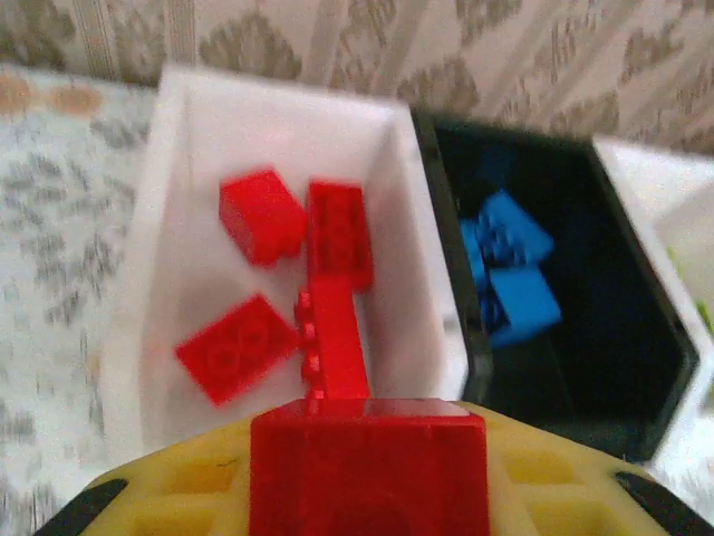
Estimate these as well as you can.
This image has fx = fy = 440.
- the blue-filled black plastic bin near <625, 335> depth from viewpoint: 22.0 centimeters
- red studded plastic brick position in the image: <367, 446>
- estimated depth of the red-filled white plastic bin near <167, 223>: 17.7 centimeters
